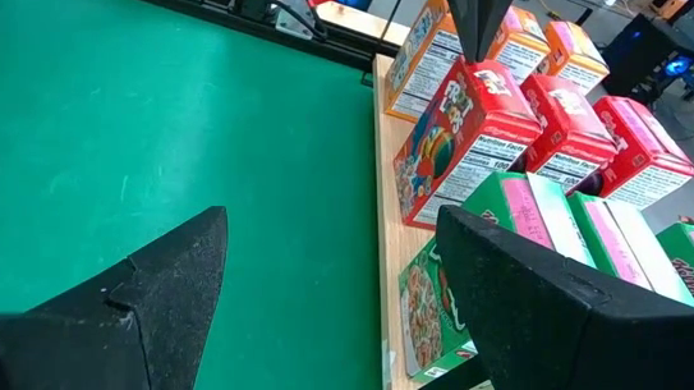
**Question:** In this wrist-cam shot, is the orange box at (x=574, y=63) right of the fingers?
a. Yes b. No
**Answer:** a.

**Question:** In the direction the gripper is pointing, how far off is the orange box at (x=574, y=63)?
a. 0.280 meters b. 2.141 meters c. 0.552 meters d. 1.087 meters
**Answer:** a.

